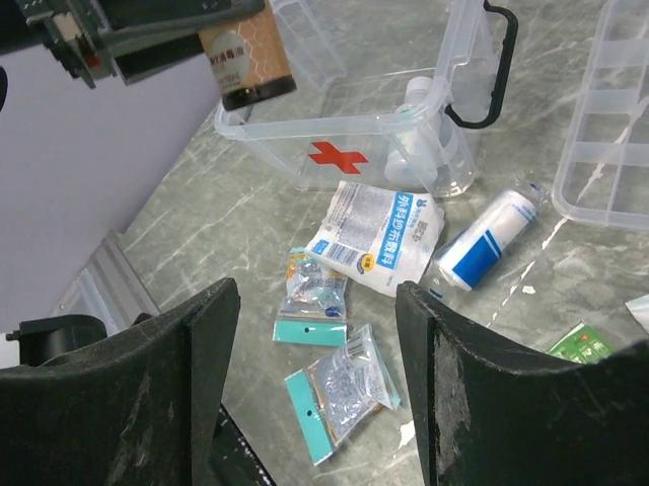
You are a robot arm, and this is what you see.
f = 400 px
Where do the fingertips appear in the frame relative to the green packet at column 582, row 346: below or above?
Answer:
above
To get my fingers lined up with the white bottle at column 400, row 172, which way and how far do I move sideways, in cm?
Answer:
6.1 cm to the right
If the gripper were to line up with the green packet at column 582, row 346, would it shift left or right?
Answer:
right
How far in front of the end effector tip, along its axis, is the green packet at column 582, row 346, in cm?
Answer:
approx. 2.4 cm
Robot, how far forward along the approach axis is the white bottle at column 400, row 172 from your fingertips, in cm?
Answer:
approx. 18.0 cm
